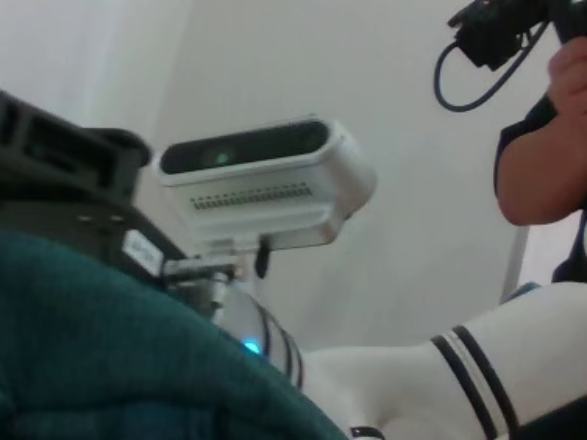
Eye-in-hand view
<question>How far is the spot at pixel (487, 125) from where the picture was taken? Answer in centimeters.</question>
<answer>152</answer>
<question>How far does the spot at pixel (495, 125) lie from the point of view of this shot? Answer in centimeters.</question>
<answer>152</answer>
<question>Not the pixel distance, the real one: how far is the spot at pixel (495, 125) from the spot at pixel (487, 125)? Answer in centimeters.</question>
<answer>1</answer>
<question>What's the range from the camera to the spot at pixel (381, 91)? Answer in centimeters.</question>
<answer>152</answer>
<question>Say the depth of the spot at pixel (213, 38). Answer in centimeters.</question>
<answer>151</answer>
